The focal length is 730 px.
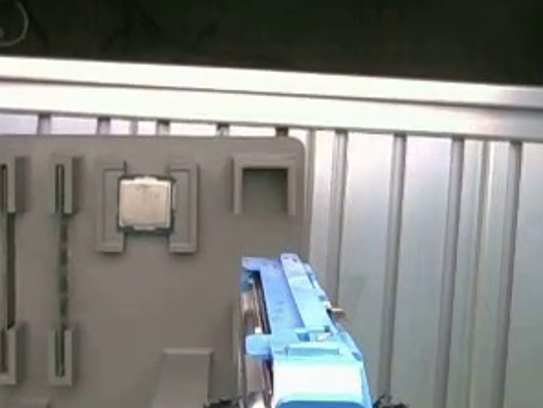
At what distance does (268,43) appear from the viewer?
4.231 feet

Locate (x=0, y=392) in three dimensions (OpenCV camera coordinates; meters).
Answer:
(-0.176, 0.122, 0.473)

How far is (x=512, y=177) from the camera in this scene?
49.6 centimetres

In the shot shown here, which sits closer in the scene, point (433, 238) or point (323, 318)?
point (323, 318)

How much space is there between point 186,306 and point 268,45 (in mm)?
882

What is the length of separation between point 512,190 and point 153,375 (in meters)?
0.272

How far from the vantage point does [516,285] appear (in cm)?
50.2

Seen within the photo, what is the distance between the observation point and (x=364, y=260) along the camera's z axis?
1.624ft

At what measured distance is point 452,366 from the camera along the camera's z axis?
1.657 ft

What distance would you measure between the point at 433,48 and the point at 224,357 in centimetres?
96.5

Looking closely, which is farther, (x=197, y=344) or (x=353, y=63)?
(x=353, y=63)

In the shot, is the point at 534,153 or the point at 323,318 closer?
the point at 323,318

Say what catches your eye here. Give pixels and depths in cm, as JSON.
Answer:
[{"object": "square silver processor chip", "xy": [147, 203], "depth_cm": 46.3}]

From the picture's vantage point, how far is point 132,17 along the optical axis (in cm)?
127.0

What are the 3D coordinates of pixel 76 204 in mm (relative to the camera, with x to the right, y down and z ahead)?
(-125, 0, 460)

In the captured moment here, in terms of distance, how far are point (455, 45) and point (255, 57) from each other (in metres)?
0.364

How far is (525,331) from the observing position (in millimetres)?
505

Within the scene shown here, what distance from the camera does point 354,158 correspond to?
48.9 cm
